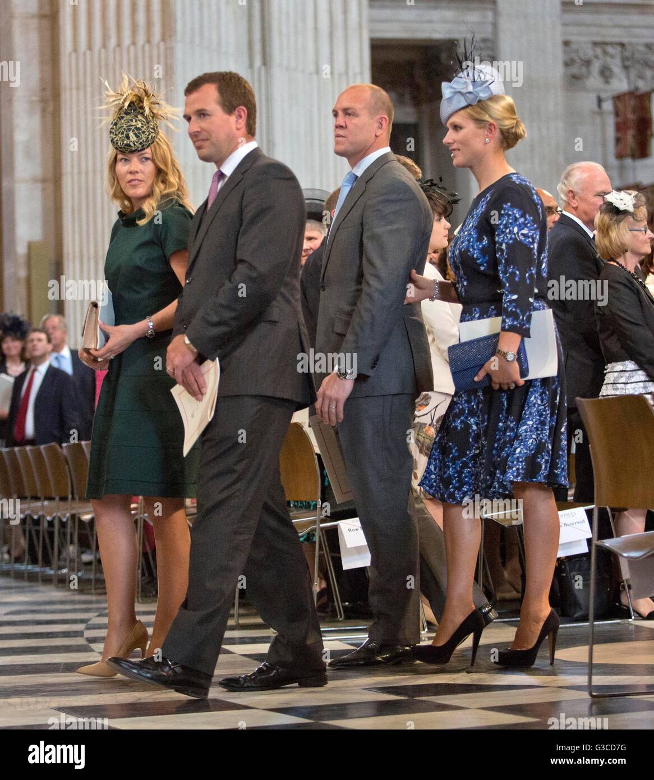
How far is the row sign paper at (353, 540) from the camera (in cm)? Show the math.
Edge pixels: (350, 518), (357, 568)
True span ~ 19.7 cm
Span in pixels = sqrt((357 - 350)**2 + (568 - 518)**2) = 50 px
Focal length ~ 2710 px
Distance from the camera = focal length * true span / span in pixels = 2710 * 19.7 / 50 = 1067.7 cm
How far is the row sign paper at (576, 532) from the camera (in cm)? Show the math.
Edge pixels: (575, 507), (574, 555)
True span ~ 19.3 cm
Span in pixels = sqrt((575 - 574)**2 + (555 - 507)**2) = 48 px
Distance from the camera = focal length * true span / span in pixels = 2710 * 19.3 / 48 = 1089.6 cm
